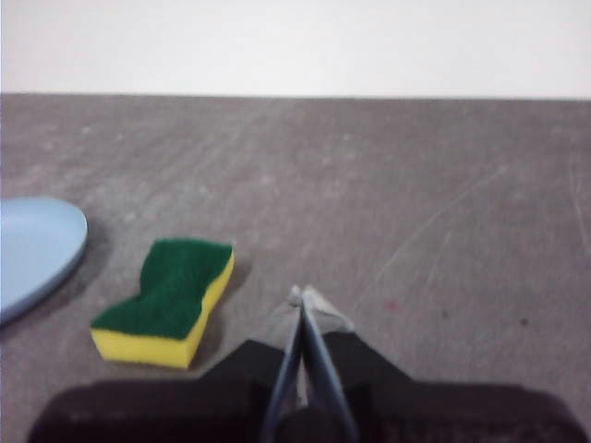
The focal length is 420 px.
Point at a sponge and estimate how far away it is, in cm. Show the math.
Location: (168, 299)
Opposite edges: (132, 362), (190, 238)
Apparent size = √((190 - 132)² + (362 - 238)²) = 137 px
True size ≈ 10.0 cm
Depth = focal length · true size / apparent size = 420 · 10.0 / 137 = 30.7 cm
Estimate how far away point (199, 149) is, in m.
0.59
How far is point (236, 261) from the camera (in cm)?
36.9
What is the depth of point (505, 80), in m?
0.69
